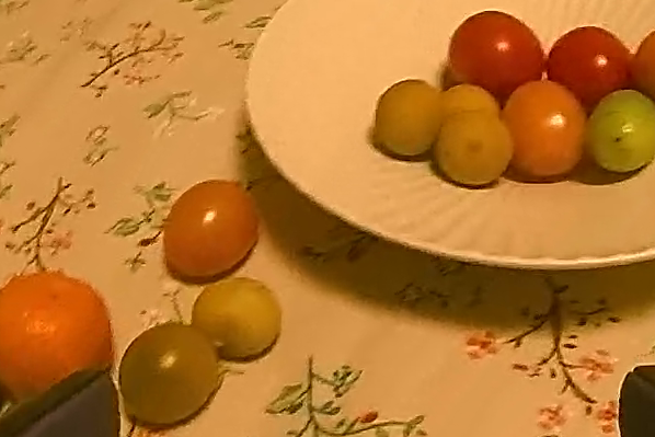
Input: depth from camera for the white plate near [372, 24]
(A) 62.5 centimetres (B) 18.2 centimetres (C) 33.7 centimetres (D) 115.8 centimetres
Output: C
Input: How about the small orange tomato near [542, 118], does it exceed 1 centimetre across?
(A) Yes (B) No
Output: A
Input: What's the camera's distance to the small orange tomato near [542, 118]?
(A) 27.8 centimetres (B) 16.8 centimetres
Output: A
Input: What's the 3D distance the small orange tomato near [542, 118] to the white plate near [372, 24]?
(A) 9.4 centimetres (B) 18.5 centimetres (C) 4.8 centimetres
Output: A
